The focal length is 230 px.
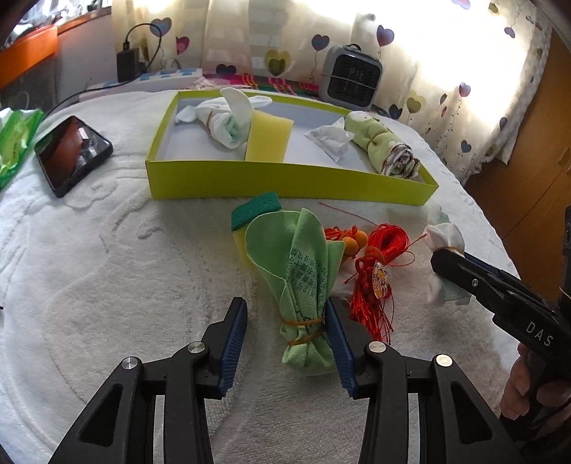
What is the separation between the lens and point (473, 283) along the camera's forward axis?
0.351ft

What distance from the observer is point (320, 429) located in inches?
3.48

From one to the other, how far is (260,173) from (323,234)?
6.9 cm

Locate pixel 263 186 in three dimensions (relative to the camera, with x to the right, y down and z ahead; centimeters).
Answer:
(-1.6, -3.4, 16.7)

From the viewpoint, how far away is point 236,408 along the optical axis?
0.088m

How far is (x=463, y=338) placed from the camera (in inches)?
5.54

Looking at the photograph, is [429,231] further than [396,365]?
Yes

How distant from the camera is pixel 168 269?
127mm

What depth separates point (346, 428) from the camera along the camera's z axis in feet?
0.294

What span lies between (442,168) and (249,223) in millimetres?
424

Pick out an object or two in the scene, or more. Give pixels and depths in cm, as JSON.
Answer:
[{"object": "crumpled tissue", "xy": [330, 138], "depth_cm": 23.6}, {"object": "rolled green towel", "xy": [382, 147], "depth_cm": 22.4}, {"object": "green-topped sponge", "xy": [255, 210], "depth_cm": 11.5}, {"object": "yellow-green box", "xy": [285, 180], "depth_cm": 16.6}, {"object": "white towel", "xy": [117, 270], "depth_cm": 11.6}, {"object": "yellow sponge", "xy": [267, 137], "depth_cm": 16.5}]

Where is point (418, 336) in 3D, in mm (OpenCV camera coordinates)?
(97, 75, 135)

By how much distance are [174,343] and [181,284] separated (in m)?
0.036

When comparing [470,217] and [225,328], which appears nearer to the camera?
[225,328]

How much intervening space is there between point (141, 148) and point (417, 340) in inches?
11.60

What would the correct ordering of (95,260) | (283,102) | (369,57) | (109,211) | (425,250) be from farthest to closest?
(369,57)
(283,102)
(425,250)
(109,211)
(95,260)

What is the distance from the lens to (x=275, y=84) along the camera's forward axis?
428 mm

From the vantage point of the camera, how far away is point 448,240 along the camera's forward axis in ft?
0.447
